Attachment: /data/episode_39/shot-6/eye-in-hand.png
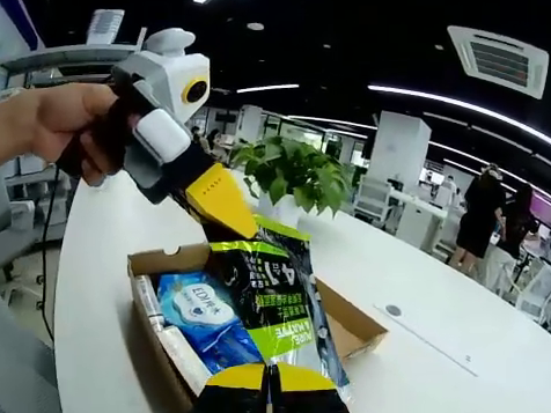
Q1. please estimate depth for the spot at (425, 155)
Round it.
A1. about 509 centimetres

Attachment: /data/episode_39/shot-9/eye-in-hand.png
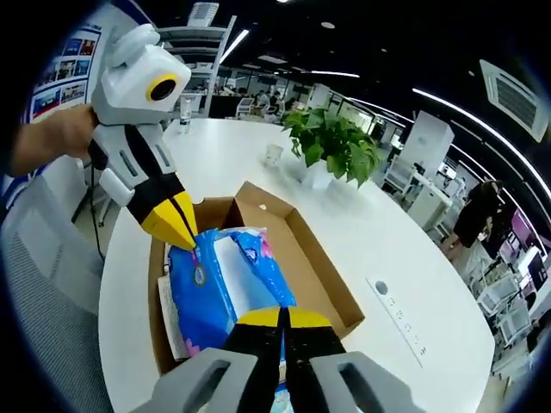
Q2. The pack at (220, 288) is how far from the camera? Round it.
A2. about 12 centimetres

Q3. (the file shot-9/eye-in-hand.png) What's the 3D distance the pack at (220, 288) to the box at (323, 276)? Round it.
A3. about 26 centimetres

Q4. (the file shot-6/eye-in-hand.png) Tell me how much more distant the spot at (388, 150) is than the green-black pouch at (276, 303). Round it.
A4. about 493 centimetres

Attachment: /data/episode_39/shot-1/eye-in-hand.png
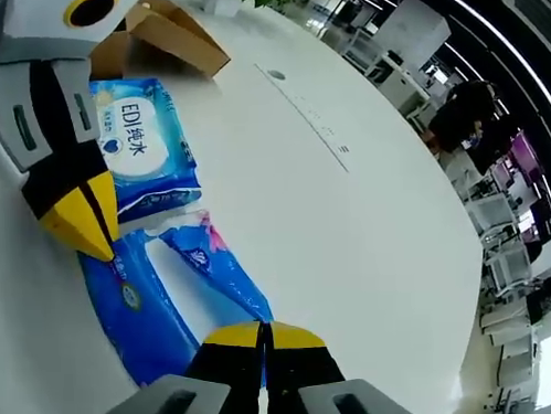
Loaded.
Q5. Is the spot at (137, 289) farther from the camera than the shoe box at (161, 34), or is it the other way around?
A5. the shoe box at (161, 34)

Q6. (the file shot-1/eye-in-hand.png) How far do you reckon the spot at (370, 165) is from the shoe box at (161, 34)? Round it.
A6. about 39 centimetres

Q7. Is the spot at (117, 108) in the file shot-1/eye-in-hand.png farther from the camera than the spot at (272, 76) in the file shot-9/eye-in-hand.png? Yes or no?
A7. no

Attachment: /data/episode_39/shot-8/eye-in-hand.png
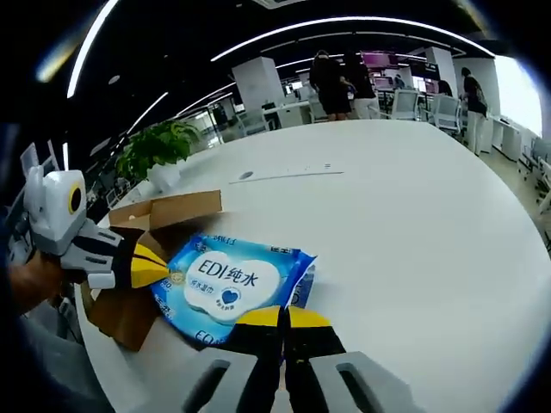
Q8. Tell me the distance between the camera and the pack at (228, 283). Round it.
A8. about 16 centimetres

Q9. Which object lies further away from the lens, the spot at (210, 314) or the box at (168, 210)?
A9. the box at (168, 210)

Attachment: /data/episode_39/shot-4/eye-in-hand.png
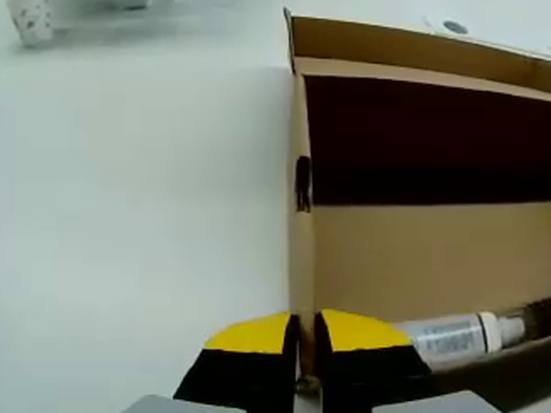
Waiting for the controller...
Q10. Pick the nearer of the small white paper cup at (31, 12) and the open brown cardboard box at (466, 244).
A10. the open brown cardboard box

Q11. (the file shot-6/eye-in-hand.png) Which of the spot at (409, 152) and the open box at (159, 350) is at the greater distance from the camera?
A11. the spot at (409, 152)

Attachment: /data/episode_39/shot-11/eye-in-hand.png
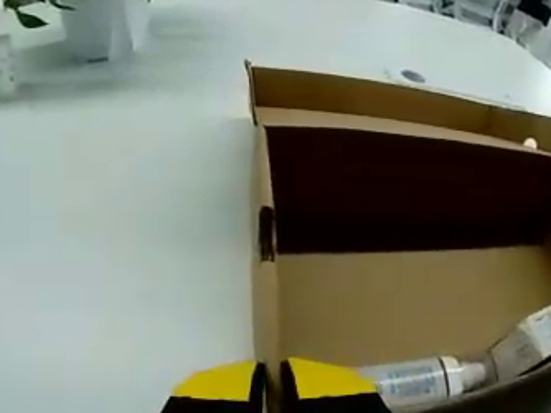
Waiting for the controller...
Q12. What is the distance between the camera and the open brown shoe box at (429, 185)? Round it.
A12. about 23 centimetres

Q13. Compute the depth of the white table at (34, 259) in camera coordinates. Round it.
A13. about 22 centimetres

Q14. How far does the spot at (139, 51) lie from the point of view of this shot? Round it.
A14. about 47 centimetres

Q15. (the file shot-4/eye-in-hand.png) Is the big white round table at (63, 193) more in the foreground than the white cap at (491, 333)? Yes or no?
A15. no

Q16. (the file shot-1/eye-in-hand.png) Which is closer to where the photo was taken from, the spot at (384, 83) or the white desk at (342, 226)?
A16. the white desk at (342, 226)

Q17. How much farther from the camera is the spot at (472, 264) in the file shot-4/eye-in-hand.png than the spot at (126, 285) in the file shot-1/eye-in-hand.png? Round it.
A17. 11 centimetres

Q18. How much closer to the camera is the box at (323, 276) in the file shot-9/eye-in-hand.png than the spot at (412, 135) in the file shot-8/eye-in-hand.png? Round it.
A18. 11 centimetres

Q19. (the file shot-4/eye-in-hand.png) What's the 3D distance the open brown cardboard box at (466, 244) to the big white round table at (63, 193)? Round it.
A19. about 31 centimetres

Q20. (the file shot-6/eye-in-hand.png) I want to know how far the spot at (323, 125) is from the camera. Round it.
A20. about 590 centimetres

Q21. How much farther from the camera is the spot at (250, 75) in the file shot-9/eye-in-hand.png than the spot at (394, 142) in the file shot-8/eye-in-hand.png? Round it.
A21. 425 centimetres

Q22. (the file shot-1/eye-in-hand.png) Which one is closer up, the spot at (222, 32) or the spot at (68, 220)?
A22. the spot at (68, 220)

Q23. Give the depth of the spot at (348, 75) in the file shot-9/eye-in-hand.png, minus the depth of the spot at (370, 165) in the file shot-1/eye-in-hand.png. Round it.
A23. 331 centimetres

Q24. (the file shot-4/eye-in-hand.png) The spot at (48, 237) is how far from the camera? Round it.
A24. about 22 centimetres

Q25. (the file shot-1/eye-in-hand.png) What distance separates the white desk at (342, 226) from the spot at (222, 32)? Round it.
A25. about 55 centimetres

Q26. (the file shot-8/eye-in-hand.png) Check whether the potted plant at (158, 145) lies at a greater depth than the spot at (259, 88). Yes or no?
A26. no

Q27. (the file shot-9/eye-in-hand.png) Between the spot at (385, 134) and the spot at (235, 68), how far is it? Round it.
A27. about 546 centimetres

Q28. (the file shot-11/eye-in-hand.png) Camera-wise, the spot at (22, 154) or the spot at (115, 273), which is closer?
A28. the spot at (115, 273)

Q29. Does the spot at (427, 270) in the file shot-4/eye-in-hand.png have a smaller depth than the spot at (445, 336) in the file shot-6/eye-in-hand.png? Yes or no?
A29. yes

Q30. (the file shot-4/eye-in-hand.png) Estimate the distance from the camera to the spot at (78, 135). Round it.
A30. about 29 centimetres

